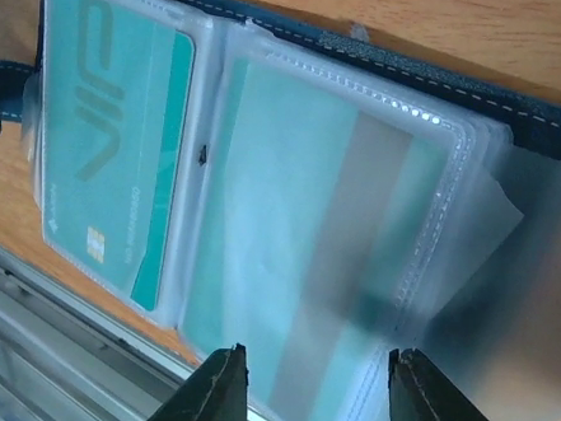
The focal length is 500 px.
Tell me if the teal VIP credit card located at (116, 151) is beyond 6.4 centimeters from the camera. Reply YES or NO. Answer: YES
Please tell me the depth of point (388, 403) as seen from the camera. In centimetres, please. Answer: 11 centimeters
What is the distance between the camera and point (174, 177) in centimetres? Answer: 13 centimeters
If you measured straight from the teal VIP credit card located at (116, 151) to point (174, 177) with a ruler, what would you get in centimetres? Answer: 2 centimeters
Say which is nearer to the lens: point (448, 324) or point (120, 148). Answer: point (448, 324)
When you look at this picture and think about how far things are from the camera, which would you say is nearer, point (424, 281) or point (215, 312)? Answer: point (424, 281)
So how far away from us is point (54, 151) in this picture in centimetres? Answer: 16 centimeters
Please estimate how far point (424, 281) lies from point (215, 312). In centimetres, please. Answer: 7 centimeters
